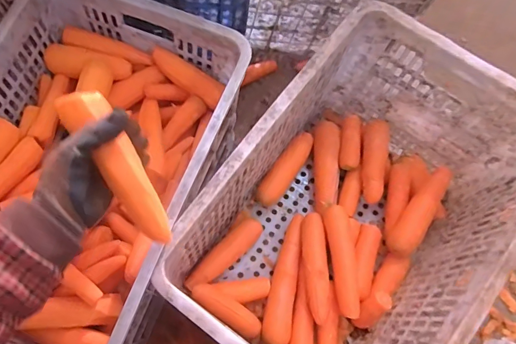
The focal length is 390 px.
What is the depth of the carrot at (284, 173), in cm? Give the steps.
Edges: (311, 133), (260, 204)
Actual size ≈ 16.9 cm
Apparent size = √((311 - 260)² + (204 - 133)²) = 87 px
Depth = focal length × actual size / apparent size = 390 × 16.9 / 87 = 75.8 cm
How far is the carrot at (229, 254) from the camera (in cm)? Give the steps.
Edges: (258, 220), (190, 290)
Actual size ≈ 18.0 cm
Apparent size = √((258 - 190)² + (290 - 220)²) = 98 px
Depth = focal length × actual size / apparent size = 390 × 18.0 / 98 = 71.6 cm
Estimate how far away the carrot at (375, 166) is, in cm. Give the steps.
Edges: (376, 119), (374, 203)
Actual size ≈ 15.8 cm
Apparent size = √((376 - 374)² + (203 - 119)²) = 84 px
Depth = focal length × actual size / apparent size = 390 × 15.8 / 84 = 73.4 cm
